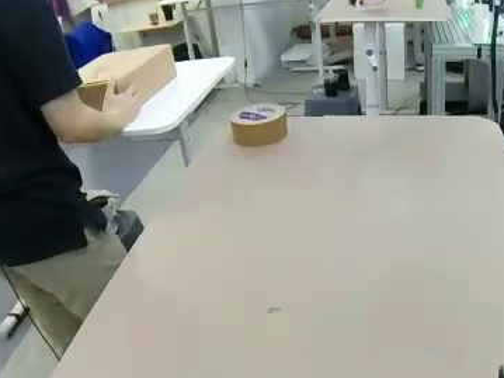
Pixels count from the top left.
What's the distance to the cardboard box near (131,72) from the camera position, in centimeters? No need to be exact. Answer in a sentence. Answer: The estimated depth of the cardboard box near (131,72) from the camera is 123 centimeters.
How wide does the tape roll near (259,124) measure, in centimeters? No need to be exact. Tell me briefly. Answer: In reality, the tape roll near (259,124) is 11 centimeters wide.
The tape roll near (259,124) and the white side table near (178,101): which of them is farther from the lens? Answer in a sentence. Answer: Ranking the tape roll near (259,124) and the white side table near (178,101) by depth, the farther comes out as the white side table.
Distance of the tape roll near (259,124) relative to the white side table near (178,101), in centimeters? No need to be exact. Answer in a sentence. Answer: The segment joining the white side table near (178,101) and the tape roll near (259,124) has a length of 45 centimeters.
